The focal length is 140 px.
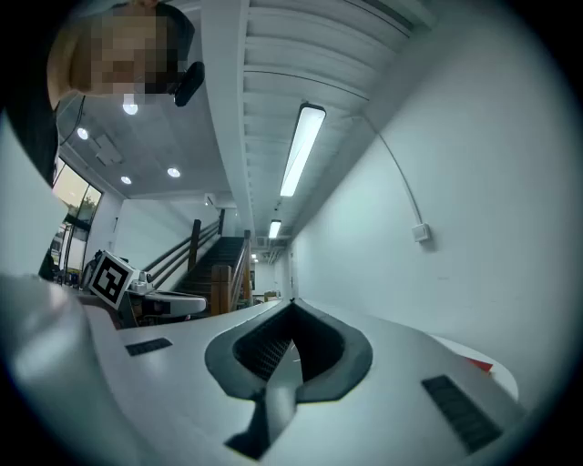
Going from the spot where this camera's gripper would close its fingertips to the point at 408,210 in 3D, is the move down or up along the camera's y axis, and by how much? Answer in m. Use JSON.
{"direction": "up", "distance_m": 0.196}

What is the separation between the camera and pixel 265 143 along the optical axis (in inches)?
54.55

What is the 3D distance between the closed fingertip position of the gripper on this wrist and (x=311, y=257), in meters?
2.42

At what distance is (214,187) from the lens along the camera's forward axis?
4820mm

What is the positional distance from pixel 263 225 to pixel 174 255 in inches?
87.83

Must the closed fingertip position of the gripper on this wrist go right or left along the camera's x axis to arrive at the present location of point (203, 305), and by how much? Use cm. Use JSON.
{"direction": "left", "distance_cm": 14.1}

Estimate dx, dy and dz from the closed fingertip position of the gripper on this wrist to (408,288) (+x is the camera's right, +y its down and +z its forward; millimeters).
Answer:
(747, 299, 585)

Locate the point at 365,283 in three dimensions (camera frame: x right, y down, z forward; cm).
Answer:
(64.7, 44.7, 109.6)

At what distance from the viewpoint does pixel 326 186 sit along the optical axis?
1.88 meters

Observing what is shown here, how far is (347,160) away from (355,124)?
401 millimetres

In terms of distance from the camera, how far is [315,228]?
7.534ft

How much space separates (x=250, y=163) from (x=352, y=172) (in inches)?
49.78

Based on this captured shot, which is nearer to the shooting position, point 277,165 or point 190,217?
point 277,165

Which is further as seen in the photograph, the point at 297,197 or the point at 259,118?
the point at 297,197

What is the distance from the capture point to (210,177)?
13.904ft

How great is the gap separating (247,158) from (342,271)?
70.27 inches

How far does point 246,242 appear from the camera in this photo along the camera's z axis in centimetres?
304.3

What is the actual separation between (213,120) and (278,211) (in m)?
2.21

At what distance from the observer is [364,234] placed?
44.81 inches

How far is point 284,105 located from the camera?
0.99 meters

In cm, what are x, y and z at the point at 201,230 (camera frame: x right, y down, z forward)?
(-252.3, -6.5, 343.2)

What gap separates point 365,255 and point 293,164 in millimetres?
1098

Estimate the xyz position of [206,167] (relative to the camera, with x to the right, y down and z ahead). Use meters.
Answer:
(-2.757, -2.089, 3.752)

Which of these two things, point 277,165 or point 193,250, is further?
point 193,250

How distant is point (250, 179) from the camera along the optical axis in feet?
6.44

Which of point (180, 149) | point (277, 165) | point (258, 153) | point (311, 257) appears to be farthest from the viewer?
point (180, 149)

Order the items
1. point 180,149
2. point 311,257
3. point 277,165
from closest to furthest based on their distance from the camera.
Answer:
point 277,165 < point 311,257 < point 180,149
